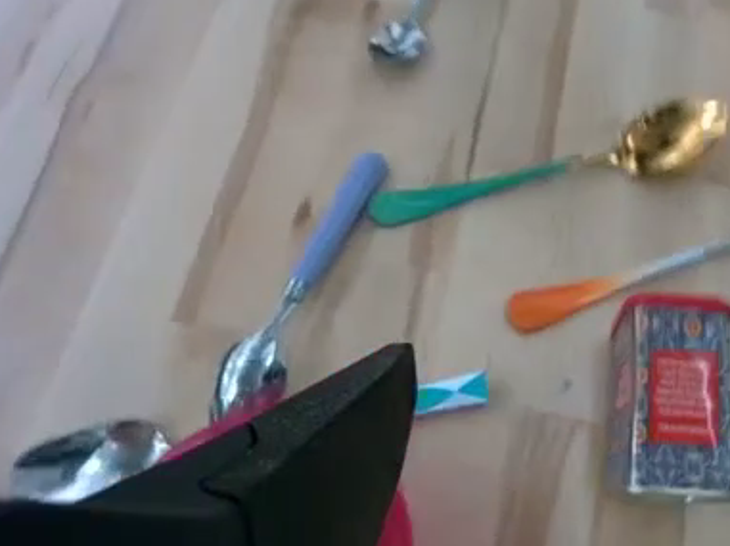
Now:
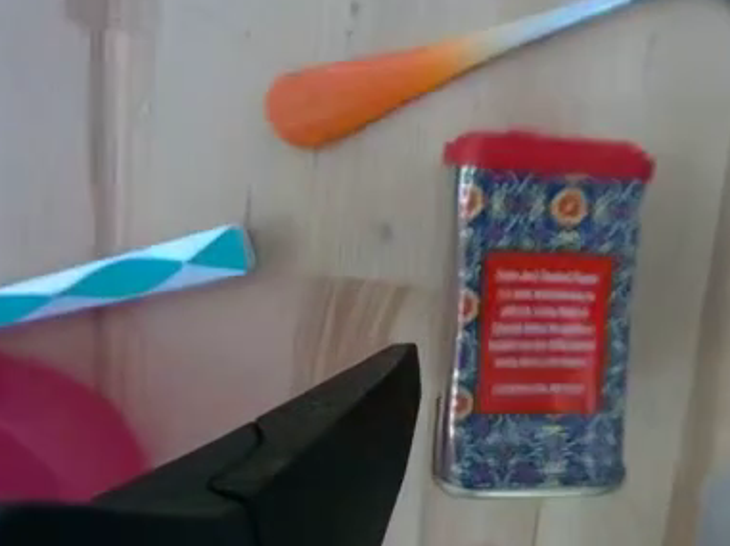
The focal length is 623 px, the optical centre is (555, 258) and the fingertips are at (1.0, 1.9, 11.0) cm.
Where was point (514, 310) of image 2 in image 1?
[667, 381]
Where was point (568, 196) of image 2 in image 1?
[691, 320]
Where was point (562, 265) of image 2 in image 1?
[691, 357]
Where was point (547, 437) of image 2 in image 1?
[690, 460]
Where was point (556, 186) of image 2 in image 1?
[684, 314]
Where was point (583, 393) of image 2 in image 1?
[708, 431]
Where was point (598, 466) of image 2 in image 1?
[723, 479]
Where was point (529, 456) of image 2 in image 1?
[681, 471]
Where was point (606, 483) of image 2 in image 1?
[729, 490]
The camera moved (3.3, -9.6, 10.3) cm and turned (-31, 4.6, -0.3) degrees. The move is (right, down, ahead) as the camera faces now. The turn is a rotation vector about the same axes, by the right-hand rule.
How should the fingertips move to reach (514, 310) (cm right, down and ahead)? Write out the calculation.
Same point in image 1: (667, 381)
Lens distortion: small
Corrected for the turn = (667, 381) rotated by (31, -4.6, 0.3) degrees = (619, 34)
Parallax in y = 34 − 310 = -276 px
Pixels from centre = 34 − 258 = -224 px
Depth = (focal length × move down − pixels from centre × move ahead) ÷ parallax = (623 × (-9.6) − (-224) × 10.3) ÷ (-276) = (-5980.8 − (-2307.2)) ÷ (-276) = -3673.6 ÷ (-276) = 13.3 cm
Right of the camera = (x − centre x) × depth ÷ focal length = (514 − 555) × 13.3 ÷ 623 = -0.9 cm
Down from the camera = (y − centre y) × depth ÷ focal length = (310 − 258) × 13.3 ÷ 623 = 1.1 cm
From the fingertips = (right, down, depth) − fingertips = (-0.9, 1.1, 13.3) − (1.0, 1.9, 11.0) = (-1.9, -0.8, 2.3) cm
Between the fingers? no
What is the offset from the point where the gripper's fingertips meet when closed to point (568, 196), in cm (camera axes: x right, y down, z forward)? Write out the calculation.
Same point in image 1: (691, 320)
Lens distortion: small
Corrected for the turn = (691, 320) rotated by (31, -4.6, 0.3) degrees = (650, -34)
Parallax in y = -34 − 196 = -230 px
Pixels from centre = -34 − 258 = -292 px
Depth = (focal length × move down − pixels from centre × move ahead) ÷ parallax = (623 × (-9.6) − (-292) × 10.3) ÷ (-230) = (-5980.8 − (-3007.6)) ÷ (-230) = -2973.2 ÷ (-230) = 12.9 cm
Right of the camera = (x − centre x) × depth ÷ focal length = (568 − 555) × 12.9 ÷ 623 = 0.3 cm
Down from the camera = (y − centre y) × depth ÷ focal length = (196 − 258) × 12.9 ÷ 623 = -1.3 cm
From the fingertips = (right, down, depth) − fingertips = (0.3, -1.3, 12.9) − (1.0, 1.9, 11.0) = (-0.7, -3.2, 1.9) cm
Between the fingers? no
